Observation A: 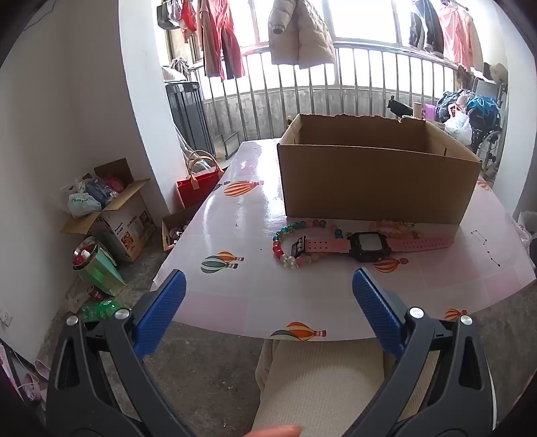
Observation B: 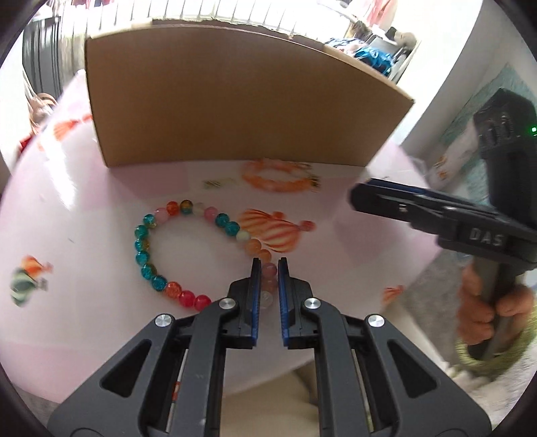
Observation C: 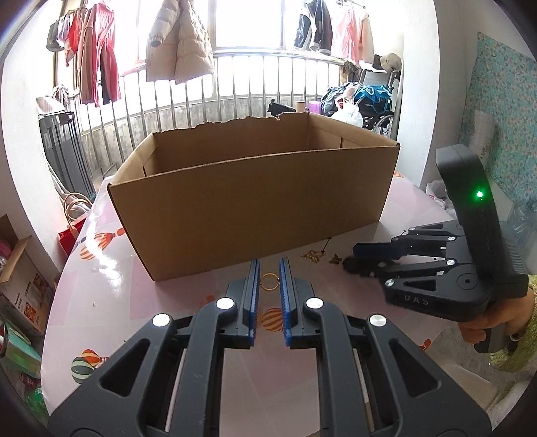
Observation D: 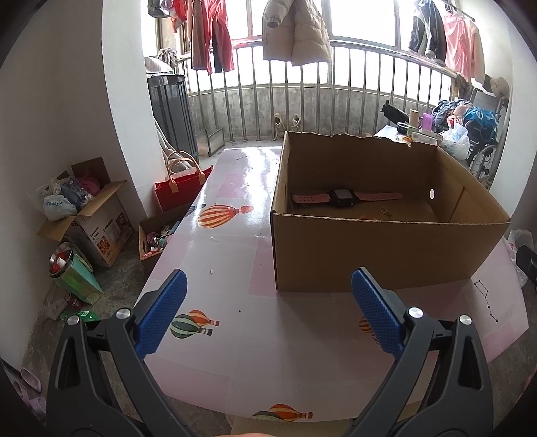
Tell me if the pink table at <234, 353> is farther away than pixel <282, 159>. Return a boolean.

false

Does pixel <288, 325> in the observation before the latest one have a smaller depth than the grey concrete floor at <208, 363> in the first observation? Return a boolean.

true

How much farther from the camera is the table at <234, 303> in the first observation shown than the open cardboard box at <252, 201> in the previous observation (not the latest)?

5 cm

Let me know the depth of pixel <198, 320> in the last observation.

about 20 cm

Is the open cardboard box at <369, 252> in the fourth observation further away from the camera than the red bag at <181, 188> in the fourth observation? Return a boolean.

false

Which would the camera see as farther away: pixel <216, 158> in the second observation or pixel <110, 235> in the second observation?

pixel <216, 158> in the second observation

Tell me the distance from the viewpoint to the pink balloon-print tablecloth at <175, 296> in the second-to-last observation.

about 17 cm

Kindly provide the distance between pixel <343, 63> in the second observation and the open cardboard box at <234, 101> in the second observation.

about 9 cm

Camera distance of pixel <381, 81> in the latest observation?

about 143 cm

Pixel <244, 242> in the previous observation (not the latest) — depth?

about 19 cm

